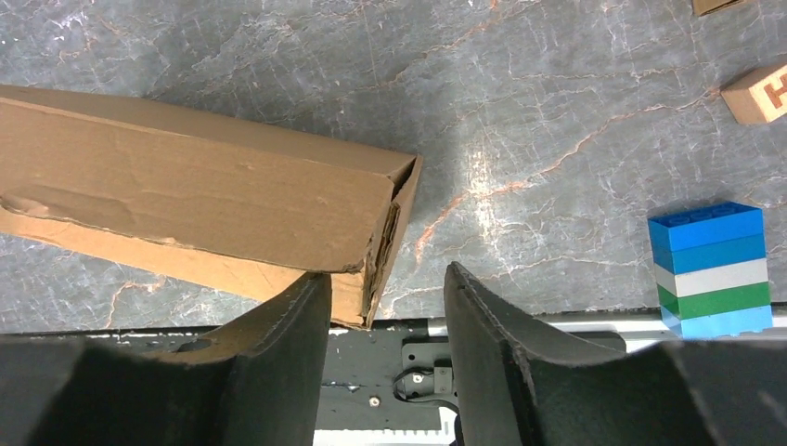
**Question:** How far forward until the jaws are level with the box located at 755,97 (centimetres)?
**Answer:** 16.2 centimetres in the pointing direction.

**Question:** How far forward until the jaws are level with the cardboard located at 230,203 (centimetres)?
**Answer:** 2.5 centimetres in the pointing direction.

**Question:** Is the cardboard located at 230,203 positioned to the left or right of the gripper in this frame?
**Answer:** Confirmed: left.

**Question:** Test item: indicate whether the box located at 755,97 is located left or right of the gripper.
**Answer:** The box located at 755,97? right.

